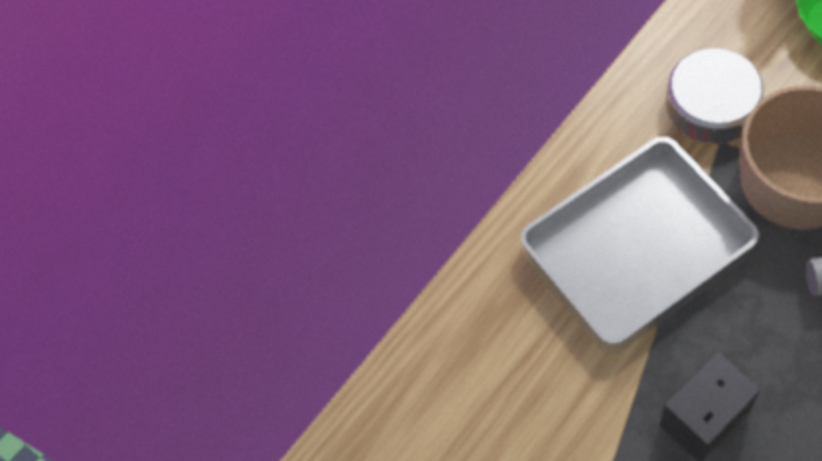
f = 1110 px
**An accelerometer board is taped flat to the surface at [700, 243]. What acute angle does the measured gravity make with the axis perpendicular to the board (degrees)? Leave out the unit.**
0

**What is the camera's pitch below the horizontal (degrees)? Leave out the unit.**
63

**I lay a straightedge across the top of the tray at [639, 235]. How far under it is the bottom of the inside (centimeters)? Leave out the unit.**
2

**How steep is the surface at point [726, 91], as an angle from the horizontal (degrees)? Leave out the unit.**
0

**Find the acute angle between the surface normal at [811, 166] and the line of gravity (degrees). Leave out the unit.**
0

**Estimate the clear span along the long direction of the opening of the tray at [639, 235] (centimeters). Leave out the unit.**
16

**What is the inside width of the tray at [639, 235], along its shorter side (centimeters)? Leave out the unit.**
12

